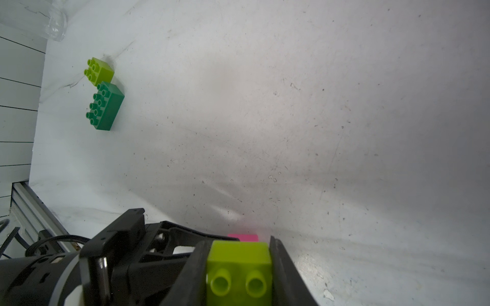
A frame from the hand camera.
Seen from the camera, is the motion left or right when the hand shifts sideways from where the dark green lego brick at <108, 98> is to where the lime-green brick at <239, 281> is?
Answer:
right
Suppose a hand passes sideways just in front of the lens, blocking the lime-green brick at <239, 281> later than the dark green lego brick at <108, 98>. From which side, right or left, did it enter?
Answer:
left
